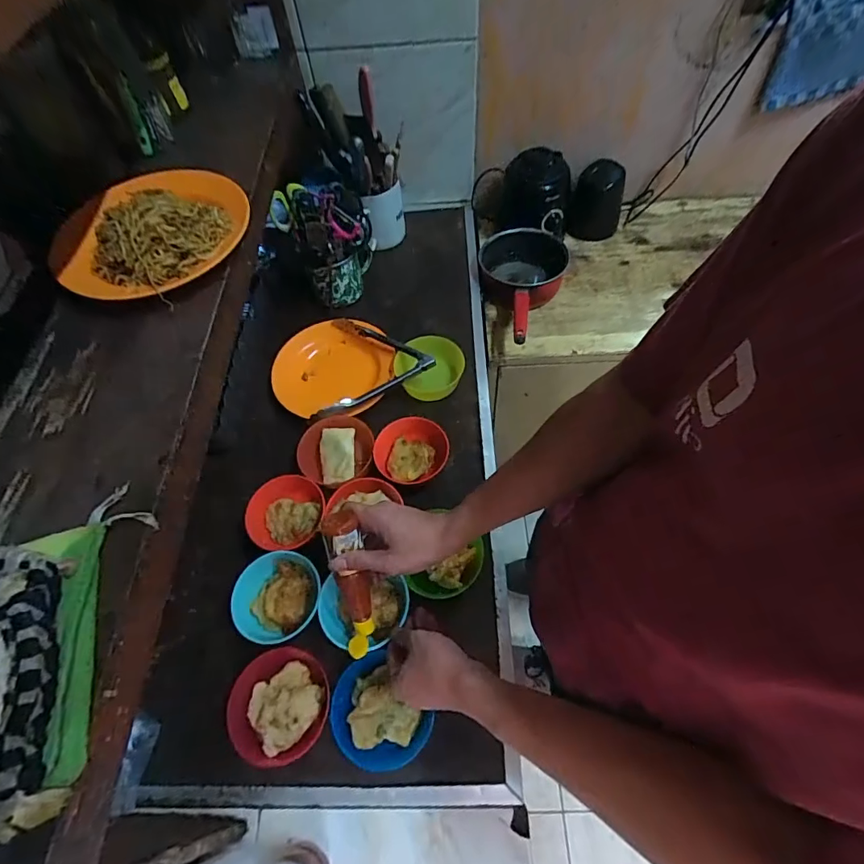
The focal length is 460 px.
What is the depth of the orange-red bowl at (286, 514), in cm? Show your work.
Opposite edges: (244, 513), (323, 513)
Actual span ≈ 11.6 cm
Span in the image = 323 − 244 = 79 px
Distance from the camera = focal length × actual span / span in the image = 460 × 11.6 / 79 = 67.5 cm
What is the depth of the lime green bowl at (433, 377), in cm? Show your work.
Opposite edges: (393, 367), (465, 367)
Actual span ≈ 12.3 cm
Span in the image = 465 − 393 = 72 px
Distance from the camera = focal length × actual span / span in the image = 460 × 12.3 / 72 = 78.6 cm
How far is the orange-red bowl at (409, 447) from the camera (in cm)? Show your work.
Opposite edges: (373, 450), (449, 450)
Actual span ≈ 11.8 cm
Span in the image = 449 − 373 = 76 px
Distance from the camera = focal length × actual span / span in the image = 460 × 11.8 / 76 = 71.4 cm
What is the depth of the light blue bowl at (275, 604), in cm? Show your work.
Opposite edges: (275, 551), (275, 645)
Actual span ≈ 12.4 cm
Span in the image = 645 − 551 = 94 px
Distance from the camera = focal length × actual span / span in the image = 460 × 12.4 / 94 = 60.7 cm
